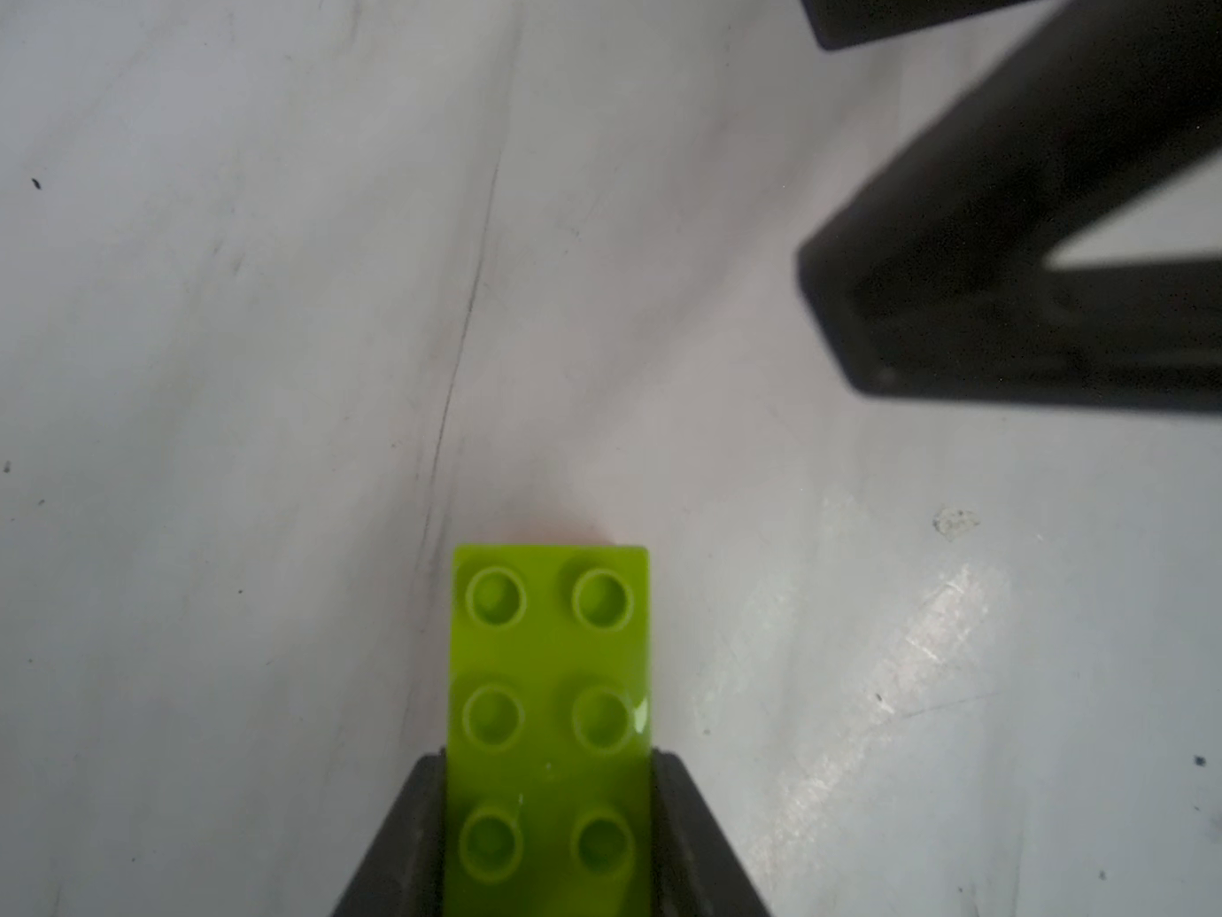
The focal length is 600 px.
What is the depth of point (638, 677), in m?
0.086
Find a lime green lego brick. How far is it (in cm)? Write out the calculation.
Position in the image: (549, 730)
Opposite edges: (447, 772), (649, 772)
Size in the image = 649 - 447 = 202 px
Real size ~ 2.8 cm
Distance from the camera = focal length * real size / size in the image = 600 * 2.8 / 202 = 8.3 cm
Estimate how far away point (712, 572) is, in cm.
14.9
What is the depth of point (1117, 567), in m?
0.145
